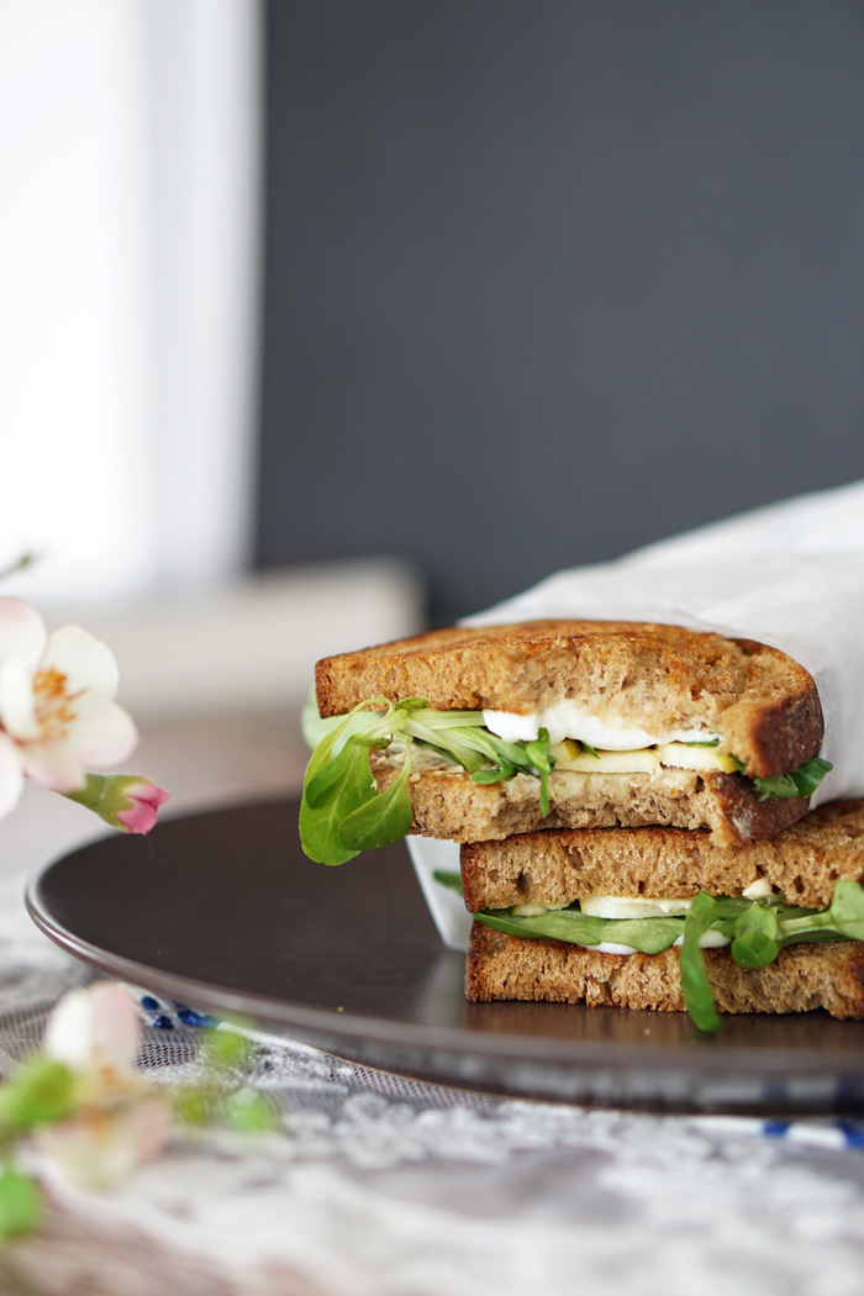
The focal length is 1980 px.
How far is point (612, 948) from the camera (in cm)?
42.3
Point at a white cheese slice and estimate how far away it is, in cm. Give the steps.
Location: (584, 727)
Edges: (483, 720), (711, 737)
Span in pixels = √((711 - 483)² + (737 - 720)²) = 229 px
Physical span ≈ 5.1 cm
Depth = focal length × physical span / span in pixels = 1980 × 5.1 / 229 = 44.1 cm
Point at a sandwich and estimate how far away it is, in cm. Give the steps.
Location: (557, 737)
Edges: (316, 746), (821, 726)
Span in pixels = √((821 - 316)² + (746 - 726)²) = 505 px
Physical span ≈ 11.3 cm
Depth = focal length × physical span / span in pixels = 1980 × 11.3 / 505 = 44.3 cm
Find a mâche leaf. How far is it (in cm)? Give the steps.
Location: (585, 927)
Edges: (474, 916), (679, 934)
Span in pixels = √((679 - 474)² + (934 - 916)²) = 206 px
Physical span ≈ 4.4 cm
Depth = focal length × physical span / span in pixels = 1980 × 4.4 / 206 = 42.3 cm
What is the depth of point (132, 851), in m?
0.503
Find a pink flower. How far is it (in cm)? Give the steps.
Location: (104, 1090)
Edges: (94, 986), (111, 1186)
Span in pixels = √((111 - 94)² + (1186 - 986)²) = 201 px
Physical span ≈ 3.3 cm
Depth = focal length × physical span / span in pixels = 1980 × 3.3 / 201 = 32.5 cm
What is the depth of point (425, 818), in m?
0.436
